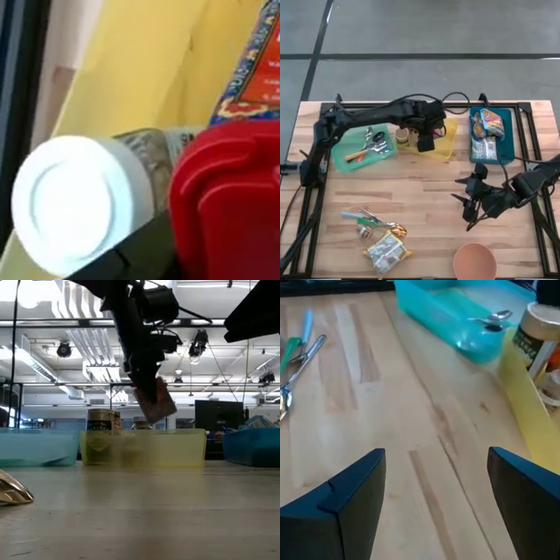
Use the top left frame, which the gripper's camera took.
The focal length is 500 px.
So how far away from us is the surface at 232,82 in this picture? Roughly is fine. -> Roughly 8 cm from the viewpoint.
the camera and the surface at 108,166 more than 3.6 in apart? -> yes
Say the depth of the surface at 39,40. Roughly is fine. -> Approximately 31 cm.
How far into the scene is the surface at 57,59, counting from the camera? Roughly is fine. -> The surface at 57,59 sits about 30 cm away.
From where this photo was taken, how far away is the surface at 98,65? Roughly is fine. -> It's about 29 cm away.
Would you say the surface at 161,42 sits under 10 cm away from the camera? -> no
